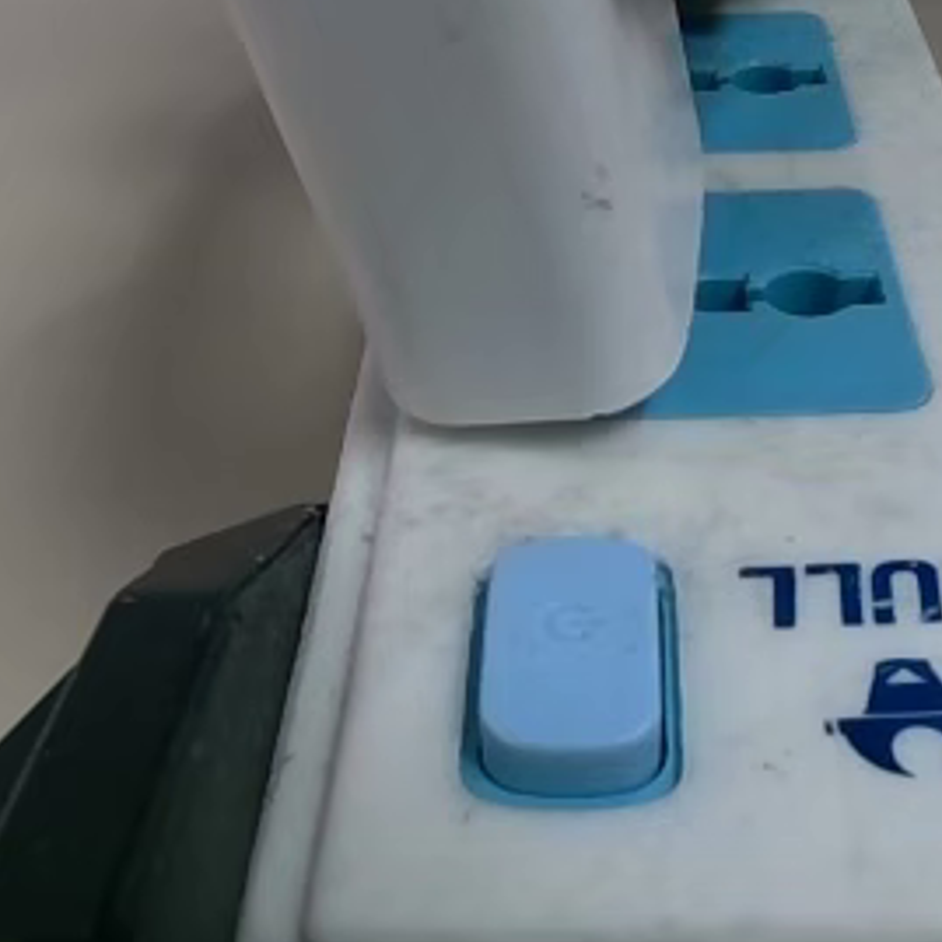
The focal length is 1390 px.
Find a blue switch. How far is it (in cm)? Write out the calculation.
Location: (569, 723)
Endpoints: (474, 670), (670, 670)
Size in pixels = 670 − 474 = 196 px
Real size ≈ 1.2 cm
Depth = focal length × real size ÷ size in pixels = 1390 × 1.2 ÷ 196 = 8.5 cm
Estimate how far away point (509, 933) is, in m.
0.075
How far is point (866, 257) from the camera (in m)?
0.124
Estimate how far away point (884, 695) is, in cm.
8.6
